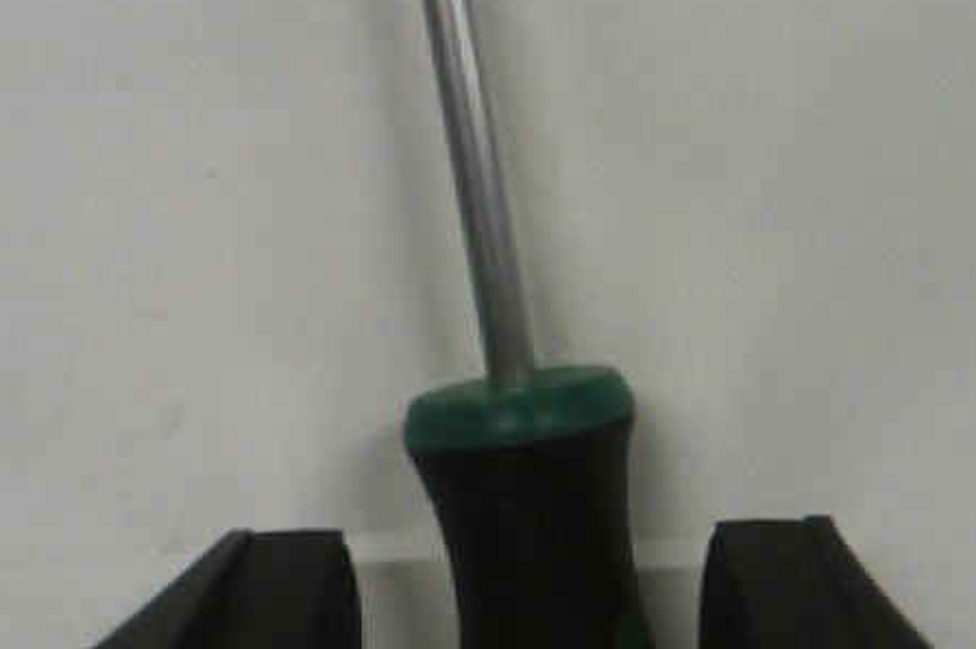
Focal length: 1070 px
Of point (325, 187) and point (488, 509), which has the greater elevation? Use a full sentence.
Of point (325, 187) and point (488, 509), point (488, 509) is higher.
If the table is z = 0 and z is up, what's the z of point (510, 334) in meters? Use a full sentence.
Measured up from the table, point (510, 334) is at 0.019 m.
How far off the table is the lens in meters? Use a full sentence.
The camera is 0.141 m above the table.
